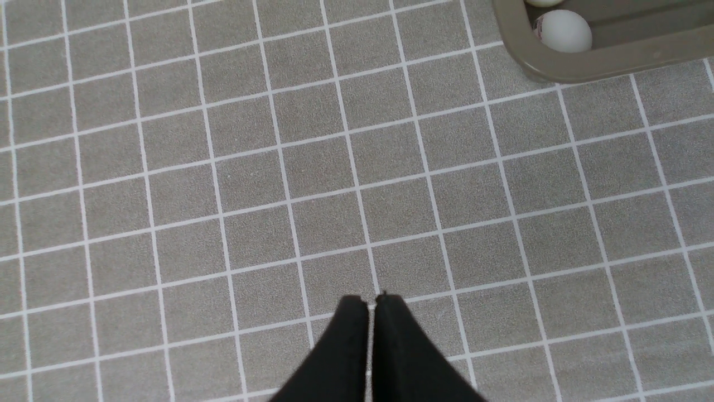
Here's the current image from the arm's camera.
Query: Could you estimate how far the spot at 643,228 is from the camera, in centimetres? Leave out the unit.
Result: 31.5
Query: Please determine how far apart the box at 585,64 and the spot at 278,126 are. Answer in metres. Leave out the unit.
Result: 0.195
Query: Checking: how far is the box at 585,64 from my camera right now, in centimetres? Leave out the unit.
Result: 24.3
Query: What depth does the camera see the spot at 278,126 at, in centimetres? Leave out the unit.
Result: 34.7
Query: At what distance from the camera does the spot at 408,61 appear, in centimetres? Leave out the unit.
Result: 34.6
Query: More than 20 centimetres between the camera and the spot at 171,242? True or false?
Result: true
